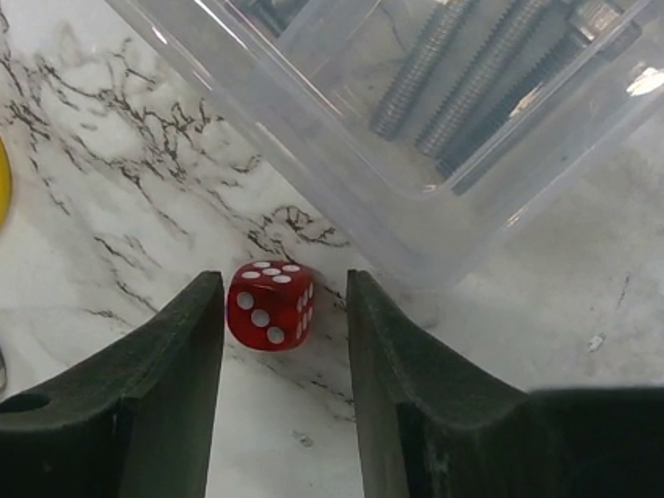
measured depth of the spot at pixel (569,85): 130 mm
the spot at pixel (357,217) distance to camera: 151 mm
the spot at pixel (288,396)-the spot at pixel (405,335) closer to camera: the spot at pixel (405,335)
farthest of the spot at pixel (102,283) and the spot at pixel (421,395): the spot at pixel (102,283)
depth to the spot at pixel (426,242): 148 mm
